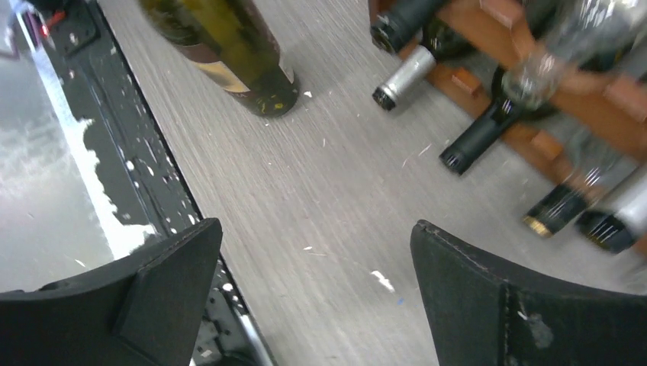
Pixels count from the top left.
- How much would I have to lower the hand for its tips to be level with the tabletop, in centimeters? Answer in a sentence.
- The fingertips are 22.4 cm off the tabletop.
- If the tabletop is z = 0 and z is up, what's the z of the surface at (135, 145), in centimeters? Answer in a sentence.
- Relative to the tabletop, the height of the surface at (135, 145) is 0.0 cm.
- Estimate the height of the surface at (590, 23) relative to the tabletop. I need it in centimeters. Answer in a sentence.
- Relative to the tabletop, the height of the surface at (590, 23) is 15.7 cm.
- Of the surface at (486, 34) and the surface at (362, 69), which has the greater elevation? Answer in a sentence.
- Of the surface at (486, 34) and the surface at (362, 69), the surface at (486, 34) is higher.
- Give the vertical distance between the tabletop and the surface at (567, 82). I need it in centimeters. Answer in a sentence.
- Relative to the tabletop, the height of the surface at (567, 82) is 14.6 cm.
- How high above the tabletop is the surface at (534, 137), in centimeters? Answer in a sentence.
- Measured up from the tabletop, the surface at (534, 137) is at 4.2 cm.
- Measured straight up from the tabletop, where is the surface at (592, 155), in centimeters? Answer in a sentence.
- Measured up from the tabletop, the surface at (592, 155) is at 4.4 cm.
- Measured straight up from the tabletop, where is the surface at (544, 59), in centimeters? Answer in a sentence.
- The surface at (544, 59) is 14.8 cm above the tabletop.
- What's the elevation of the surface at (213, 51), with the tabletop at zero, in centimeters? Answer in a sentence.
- Measured up from the tabletop, the surface at (213, 51) is at 15.3 cm.
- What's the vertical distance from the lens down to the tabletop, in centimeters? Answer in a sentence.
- The lens's height over the tabletop is 37.0 cm.
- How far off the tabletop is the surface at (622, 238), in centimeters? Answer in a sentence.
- Measured up from the tabletop, the surface at (622, 238) is at 14.8 cm.
